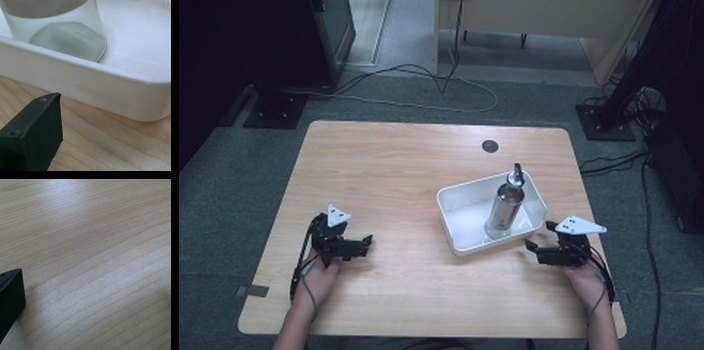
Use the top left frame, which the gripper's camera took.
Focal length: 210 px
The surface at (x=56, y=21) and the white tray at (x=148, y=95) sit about 6.3 centimetres from each other.
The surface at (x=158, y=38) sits 16.5 centimetres from the camera.
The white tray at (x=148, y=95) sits 9.3 centimetres from the camera.
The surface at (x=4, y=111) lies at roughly 14.6 centimetres from the camera.
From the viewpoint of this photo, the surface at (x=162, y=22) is 17.6 centimetres away.
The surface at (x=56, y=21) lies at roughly 11.7 centimetres from the camera.
